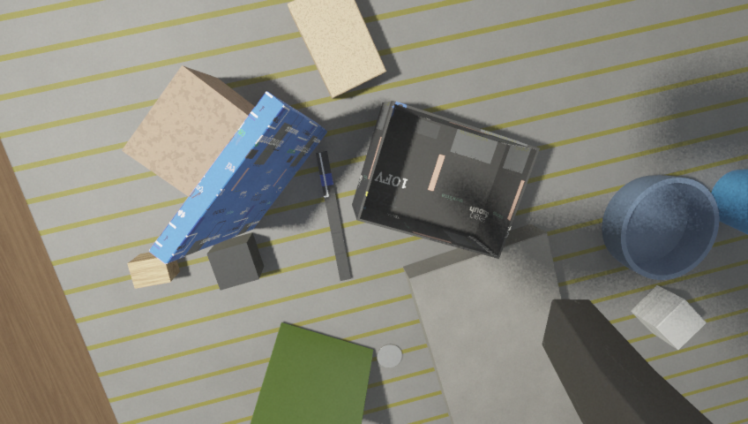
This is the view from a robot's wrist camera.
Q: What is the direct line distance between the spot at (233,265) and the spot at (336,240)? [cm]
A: 8.7 cm
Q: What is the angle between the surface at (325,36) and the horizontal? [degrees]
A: 0 deg
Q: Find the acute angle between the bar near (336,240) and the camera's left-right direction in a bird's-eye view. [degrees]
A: 81 deg
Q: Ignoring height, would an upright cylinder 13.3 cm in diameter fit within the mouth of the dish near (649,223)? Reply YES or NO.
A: NO
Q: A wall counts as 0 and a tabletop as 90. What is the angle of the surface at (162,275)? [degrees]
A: 89 deg
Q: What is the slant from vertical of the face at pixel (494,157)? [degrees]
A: 90 deg
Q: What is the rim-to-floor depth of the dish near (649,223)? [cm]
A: 2.8 cm
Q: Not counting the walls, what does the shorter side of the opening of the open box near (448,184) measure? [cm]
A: 8.6 cm
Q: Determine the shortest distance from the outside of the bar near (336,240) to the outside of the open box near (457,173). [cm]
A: 1.2 cm
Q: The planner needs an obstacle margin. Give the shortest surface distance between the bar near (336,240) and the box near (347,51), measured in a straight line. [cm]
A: 4.2 cm
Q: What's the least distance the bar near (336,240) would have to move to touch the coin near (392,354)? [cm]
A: 7.5 cm
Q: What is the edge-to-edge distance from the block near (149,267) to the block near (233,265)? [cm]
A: 3.5 cm
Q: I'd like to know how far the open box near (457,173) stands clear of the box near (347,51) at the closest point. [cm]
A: 2.0 cm
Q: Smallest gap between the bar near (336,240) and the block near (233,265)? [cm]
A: 6.2 cm
